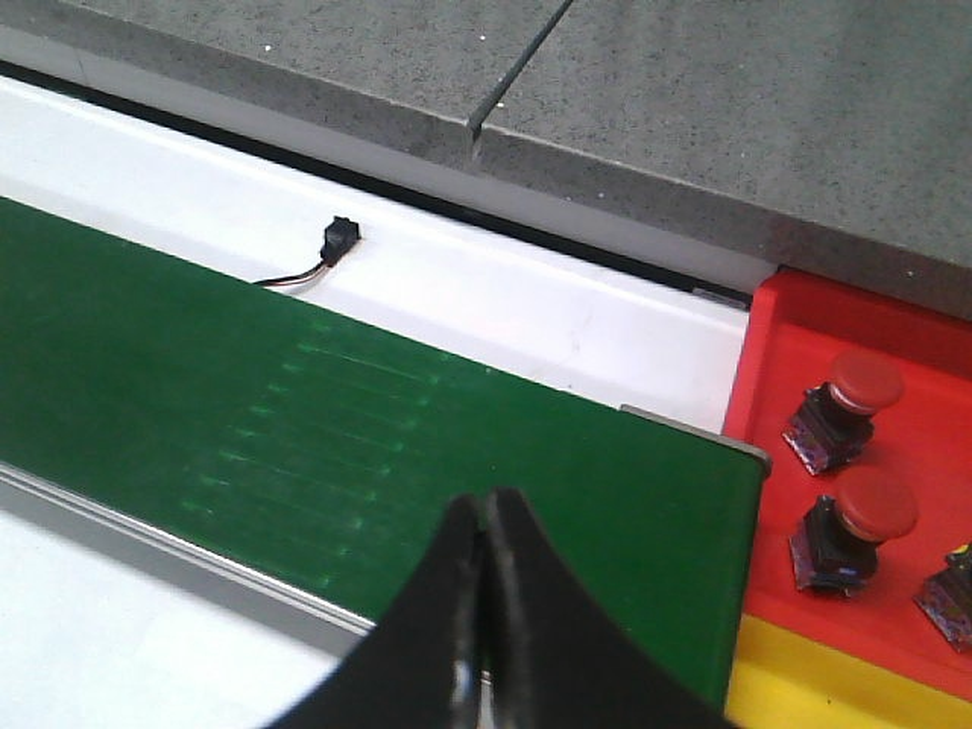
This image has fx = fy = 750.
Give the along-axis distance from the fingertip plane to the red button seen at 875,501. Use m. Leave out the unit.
0.206

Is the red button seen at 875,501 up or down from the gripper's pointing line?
down

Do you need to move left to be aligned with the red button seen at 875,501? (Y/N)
N

